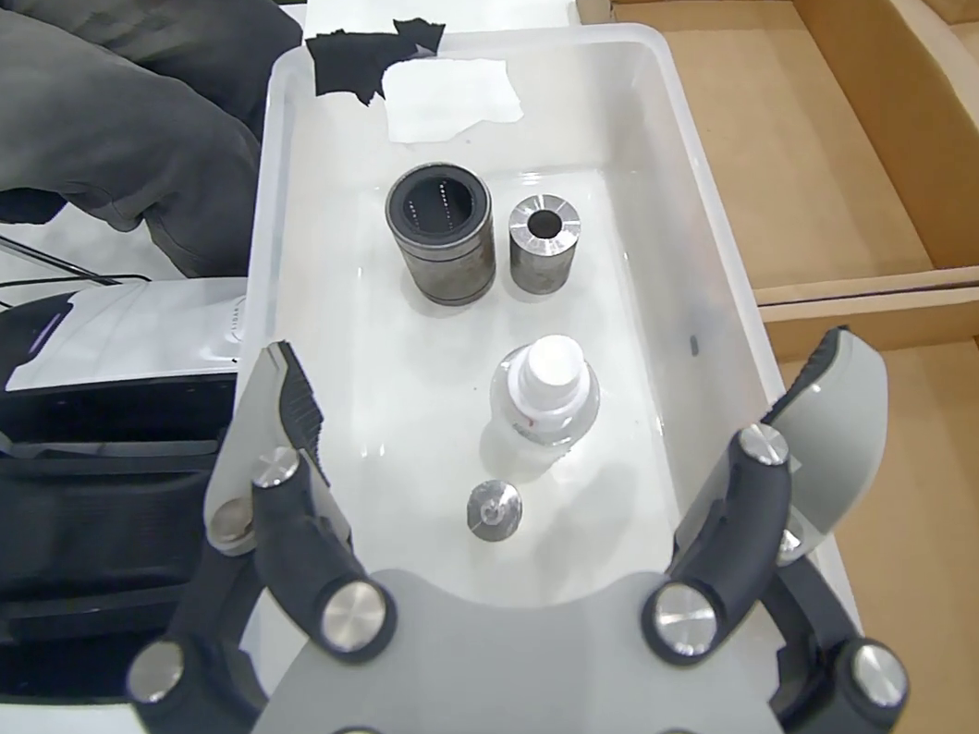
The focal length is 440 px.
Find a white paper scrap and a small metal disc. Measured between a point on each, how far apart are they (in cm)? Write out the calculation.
White paper scrap: pixel (448, 99), depth ~ 24.7 cm
Small metal disc: pixel (495, 510), depth ~ 18.3 cm
Difference in the image plane ~ 20.5 cm
Depth difference = 24.7 - 18.3 = 6.4 cm
Total distance = sqrt(difference in the image plane**2 + depth difference**2) = sqrt(20.5**2 + 6.4**2) = 21.5 cm
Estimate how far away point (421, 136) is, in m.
0.269
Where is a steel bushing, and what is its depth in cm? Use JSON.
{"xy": [544, 241], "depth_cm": 23.2}
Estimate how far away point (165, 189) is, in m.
0.469
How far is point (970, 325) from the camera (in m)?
0.242
